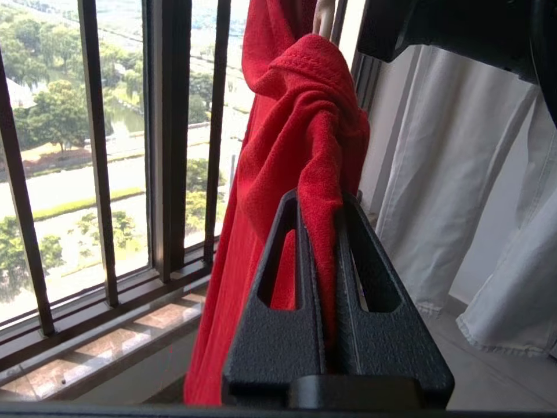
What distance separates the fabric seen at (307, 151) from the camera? 6.0 inches
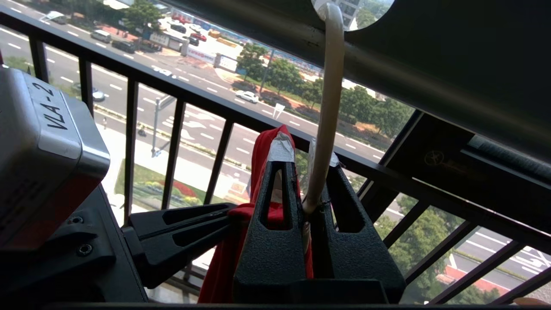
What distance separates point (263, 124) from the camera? 21.2 inches
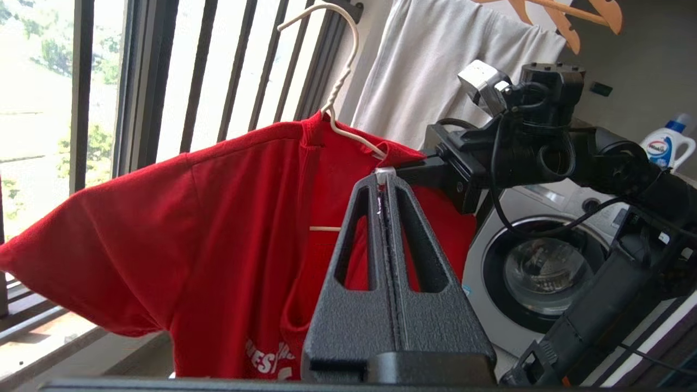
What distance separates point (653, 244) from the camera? 16.7 inches
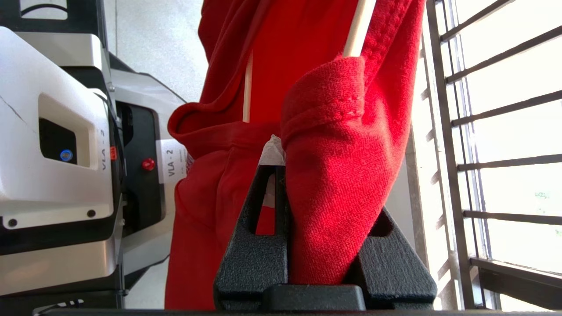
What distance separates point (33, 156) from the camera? 10.2 inches
